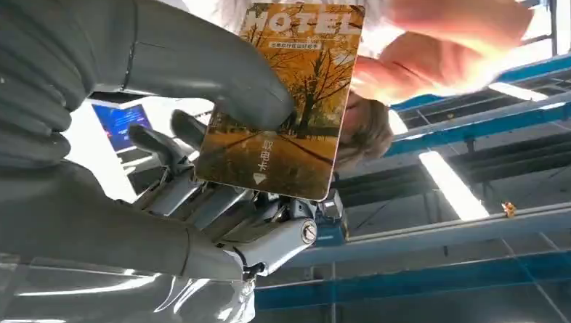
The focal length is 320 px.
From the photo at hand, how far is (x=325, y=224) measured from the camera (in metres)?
2.311

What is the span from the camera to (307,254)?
99.97 inches

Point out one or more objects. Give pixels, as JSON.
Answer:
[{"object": "hotel key card", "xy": [314, 107]}]

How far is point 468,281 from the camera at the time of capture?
2097mm

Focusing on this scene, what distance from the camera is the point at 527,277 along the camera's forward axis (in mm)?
2023
